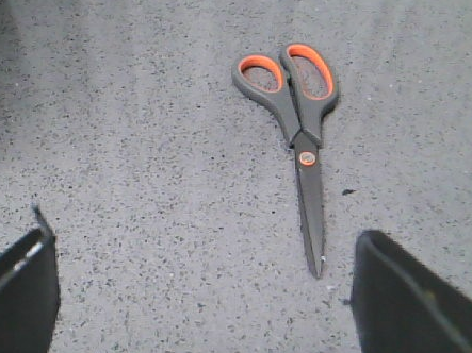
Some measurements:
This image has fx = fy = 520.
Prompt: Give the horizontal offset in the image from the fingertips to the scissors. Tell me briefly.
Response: Approximately 66 mm to the right.

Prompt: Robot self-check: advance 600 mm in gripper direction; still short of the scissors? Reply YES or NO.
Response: NO

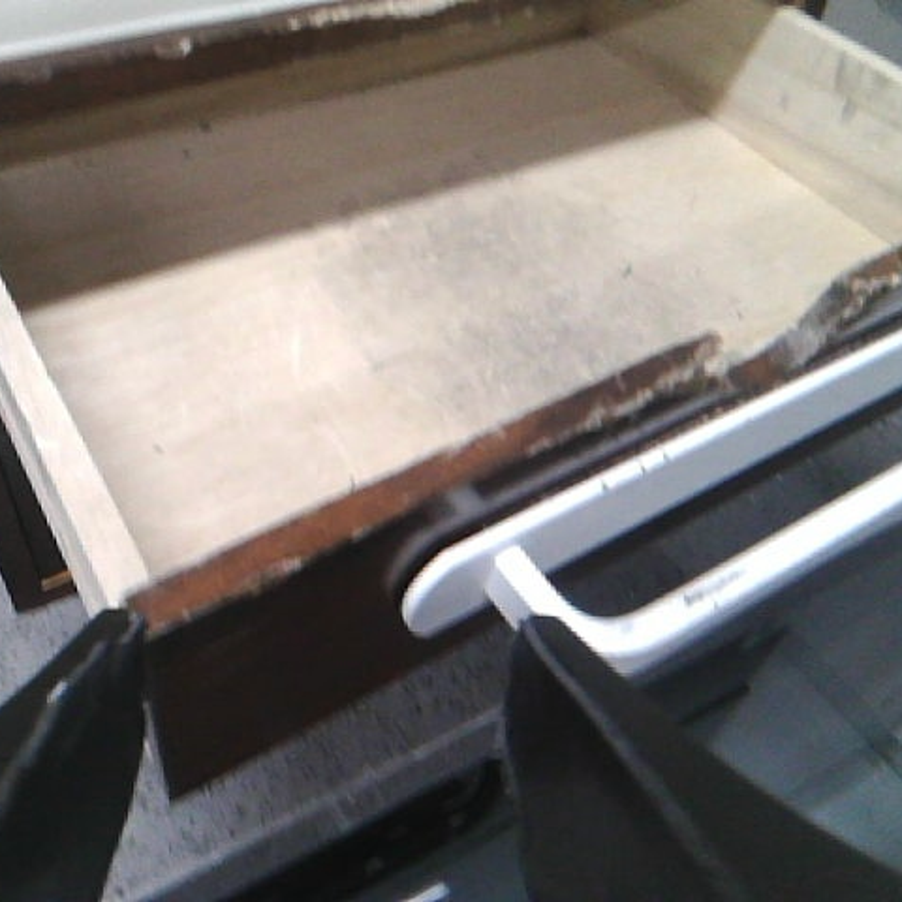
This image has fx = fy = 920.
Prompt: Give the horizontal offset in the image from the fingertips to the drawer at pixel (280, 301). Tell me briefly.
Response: Approximately 14 mm to the left.

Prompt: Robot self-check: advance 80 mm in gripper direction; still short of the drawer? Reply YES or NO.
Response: YES

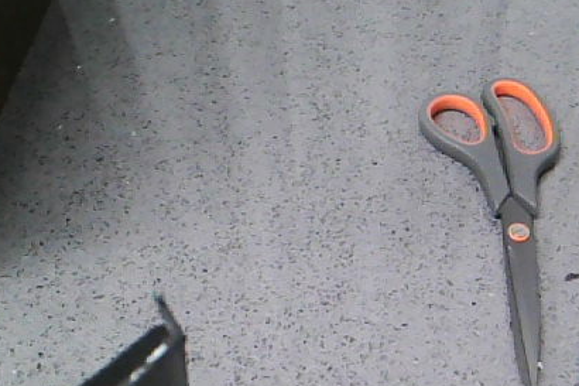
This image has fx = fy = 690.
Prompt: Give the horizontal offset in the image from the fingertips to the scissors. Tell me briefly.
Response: Approximately 66 mm to the right.

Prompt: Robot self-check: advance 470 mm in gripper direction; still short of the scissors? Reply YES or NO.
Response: NO

